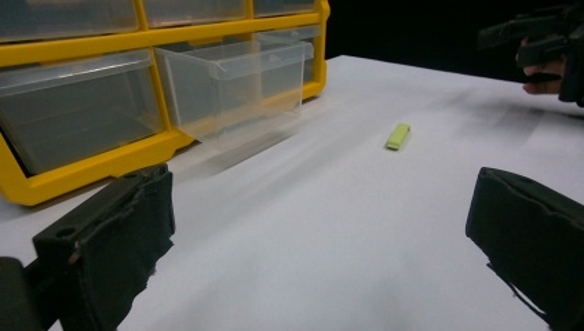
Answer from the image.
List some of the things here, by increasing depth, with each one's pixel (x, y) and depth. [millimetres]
- yellow drawer organizer: [18, 185], 220 mm
- green clip: [401, 131], 341 mm

